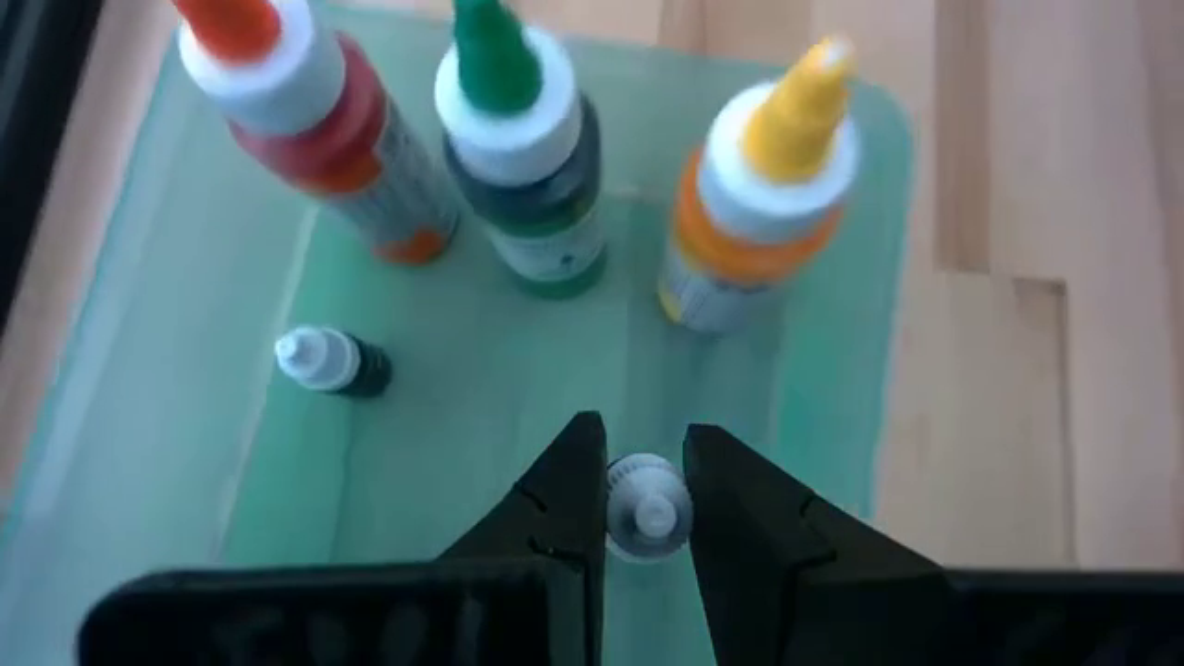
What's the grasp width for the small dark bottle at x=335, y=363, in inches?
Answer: ~0.7 in
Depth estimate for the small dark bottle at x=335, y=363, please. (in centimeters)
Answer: ~16.5 cm
